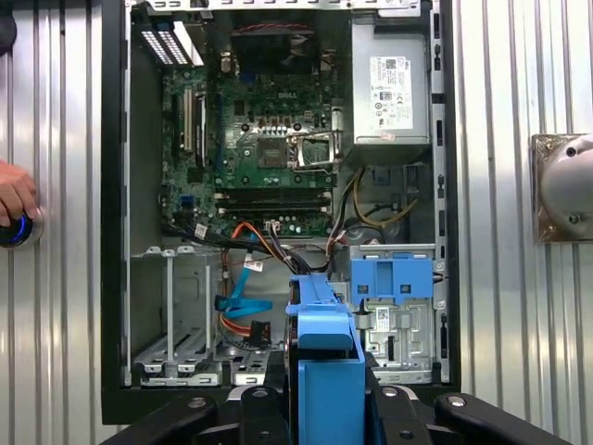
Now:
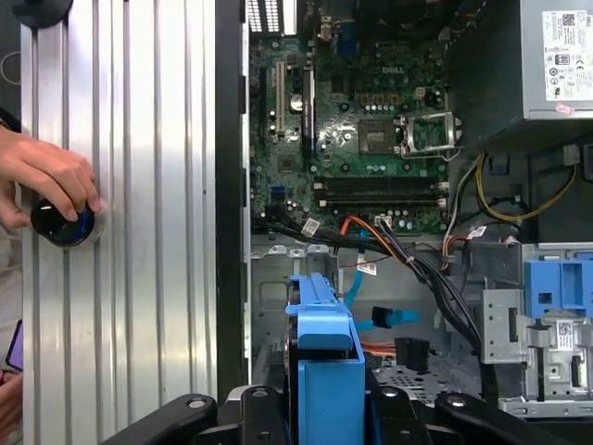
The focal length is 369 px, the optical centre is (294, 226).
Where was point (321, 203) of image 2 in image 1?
[220, 210]
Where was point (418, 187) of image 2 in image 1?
[307, 196]
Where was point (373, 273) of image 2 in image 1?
[259, 269]
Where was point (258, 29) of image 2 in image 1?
[169, 62]
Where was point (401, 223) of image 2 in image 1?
[291, 228]
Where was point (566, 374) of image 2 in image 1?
[384, 350]
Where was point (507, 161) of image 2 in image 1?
[388, 174]
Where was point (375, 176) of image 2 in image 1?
[271, 187]
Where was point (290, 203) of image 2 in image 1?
[196, 210]
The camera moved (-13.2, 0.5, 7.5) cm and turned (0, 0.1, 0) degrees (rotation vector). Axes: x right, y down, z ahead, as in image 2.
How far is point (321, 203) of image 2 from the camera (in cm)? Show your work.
Match in image 1: (220, 210)
Lens distortion: small
With the camera's turn undone = (220, 210) rotated by (0, -0.1, 0) degrees = (219, 210)
Disparity in x = 219 - 321 = -102 px
Pixels from centre = 219 - 294 = -75 px
Depth = (focal length * move right - pixels from centre * move ahead) / disparity = (369 * (-13.2) - (-75) * 7.5) / (-102) = (-4870.8 - (-562.5)) / (-102) = -4308.3 / (-102) = 42.2 cm
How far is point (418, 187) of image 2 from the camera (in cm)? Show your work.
Match in image 1: (307, 196)
Lens distortion: small
With the camera's turn undone = (307, 196) rotated by (0, -0.1, 0) degrees = (306, 196)
Disparity in x = 306 - 418 = -112 px
Pixels from centre = 306 - 294 = 12 px
Depth = (focal length * move right - pixels from centre * move ahead) / disparity = (369 * (-13.2) - 12 * 7.5) / (-112) = (-4870.8 - 90) / (-112) = -4960.8 / (-112) = 44.3 cm
